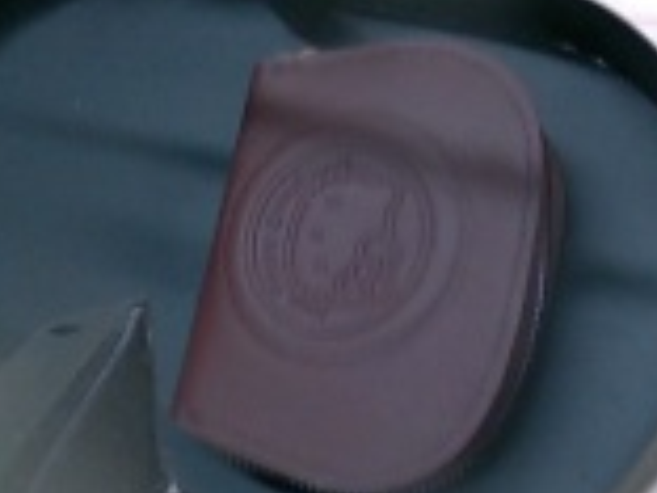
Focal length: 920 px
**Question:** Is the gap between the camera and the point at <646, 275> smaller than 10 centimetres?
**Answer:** No

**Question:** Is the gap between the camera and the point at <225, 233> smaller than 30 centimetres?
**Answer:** Yes

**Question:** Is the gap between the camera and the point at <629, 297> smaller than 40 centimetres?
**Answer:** Yes

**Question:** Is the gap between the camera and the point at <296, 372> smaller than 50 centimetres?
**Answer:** Yes

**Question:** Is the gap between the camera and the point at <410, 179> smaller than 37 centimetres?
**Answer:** Yes

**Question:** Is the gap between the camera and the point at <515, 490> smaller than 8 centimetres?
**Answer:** No

